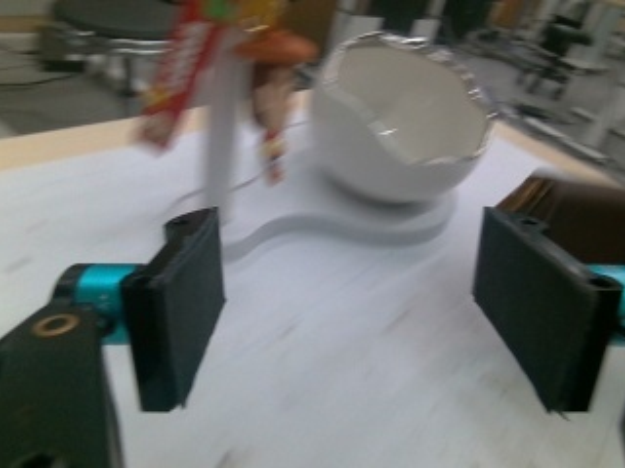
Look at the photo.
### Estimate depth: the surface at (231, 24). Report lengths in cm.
18.6

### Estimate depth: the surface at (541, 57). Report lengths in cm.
349.6

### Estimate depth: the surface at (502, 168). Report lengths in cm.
46.8

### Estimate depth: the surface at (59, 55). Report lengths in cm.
183.6

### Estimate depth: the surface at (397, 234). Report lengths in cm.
30.8

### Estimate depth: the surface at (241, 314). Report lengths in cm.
23.6

